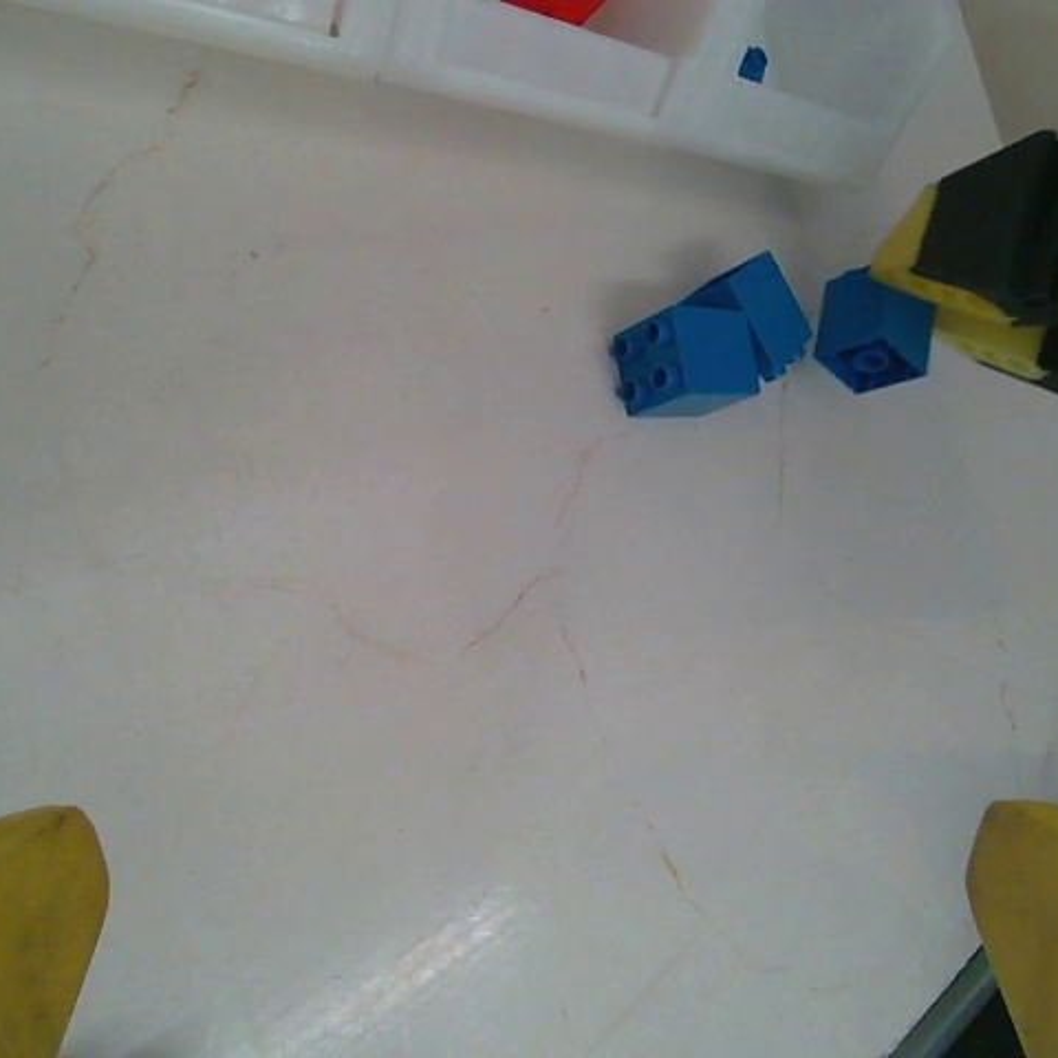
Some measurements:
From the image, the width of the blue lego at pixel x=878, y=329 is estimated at 4.0 cm.
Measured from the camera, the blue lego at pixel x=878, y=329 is 32.6 cm away.
